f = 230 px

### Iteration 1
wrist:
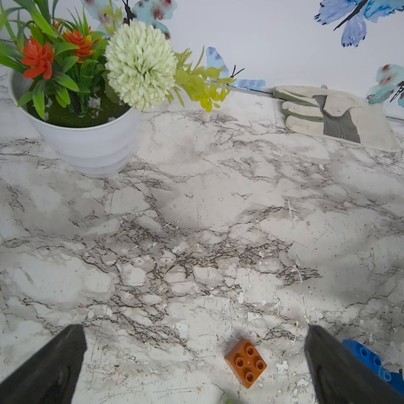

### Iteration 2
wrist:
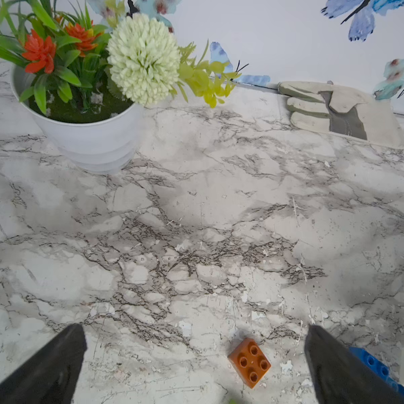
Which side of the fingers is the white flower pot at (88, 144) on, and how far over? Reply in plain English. The side-to-side move that centers the gripper on the white flower pot at (88, 144) is 10.6 centimetres to the left.
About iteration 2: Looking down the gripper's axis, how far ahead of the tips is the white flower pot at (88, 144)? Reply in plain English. The remaining forward travel before the fingers are even with the white flower pot at (88, 144) is 17.3 centimetres.
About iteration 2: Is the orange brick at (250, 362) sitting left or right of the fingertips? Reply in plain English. Measured against the claw, the orange brick at (250, 362) lies right.
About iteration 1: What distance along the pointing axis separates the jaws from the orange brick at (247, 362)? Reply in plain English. The fingertips would come level with the orange brick at (247, 362) after a forward move of 8.4 centimetres.
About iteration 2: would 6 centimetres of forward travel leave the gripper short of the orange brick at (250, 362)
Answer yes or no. Yes.
